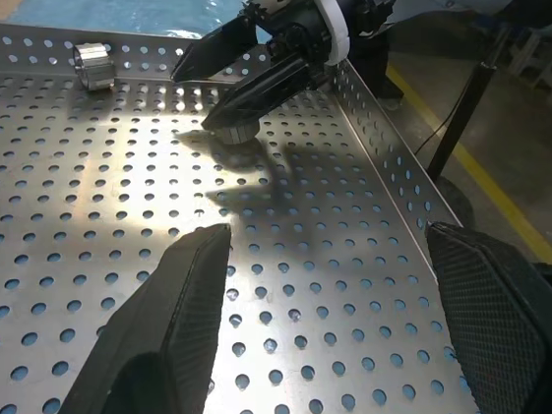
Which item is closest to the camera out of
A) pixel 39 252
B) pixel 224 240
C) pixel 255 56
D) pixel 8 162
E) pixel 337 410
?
pixel 224 240

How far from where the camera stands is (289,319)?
18.9 centimetres

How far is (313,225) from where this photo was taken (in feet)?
0.79

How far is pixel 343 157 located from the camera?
0.30 m

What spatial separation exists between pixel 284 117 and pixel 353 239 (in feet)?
0.46

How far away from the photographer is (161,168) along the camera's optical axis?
259 mm

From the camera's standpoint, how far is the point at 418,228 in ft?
0.78

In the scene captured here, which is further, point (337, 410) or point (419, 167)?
point (419, 167)

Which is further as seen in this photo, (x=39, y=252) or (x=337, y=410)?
(x=39, y=252)

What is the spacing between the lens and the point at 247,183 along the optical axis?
10.24 inches

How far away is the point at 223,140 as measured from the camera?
28.7 cm

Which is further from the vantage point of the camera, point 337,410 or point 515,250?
point 337,410

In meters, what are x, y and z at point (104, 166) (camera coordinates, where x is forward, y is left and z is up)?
(0.254, 0.112, 0.026)

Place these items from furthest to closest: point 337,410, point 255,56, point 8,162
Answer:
point 255,56 → point 8,162 → point 337,410

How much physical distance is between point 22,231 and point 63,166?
56mm

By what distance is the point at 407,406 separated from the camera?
16.4cm

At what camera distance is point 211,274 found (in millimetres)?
85

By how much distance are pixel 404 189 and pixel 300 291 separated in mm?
109

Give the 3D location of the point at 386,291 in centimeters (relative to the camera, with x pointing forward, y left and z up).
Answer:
(20.7, -6.0, -4.6)

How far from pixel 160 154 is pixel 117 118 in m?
0.06

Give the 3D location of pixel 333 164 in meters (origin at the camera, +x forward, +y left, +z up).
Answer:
(0.290, -0.043, 0.032)

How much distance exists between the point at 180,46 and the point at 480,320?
333mm

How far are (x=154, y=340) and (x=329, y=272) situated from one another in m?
0.16
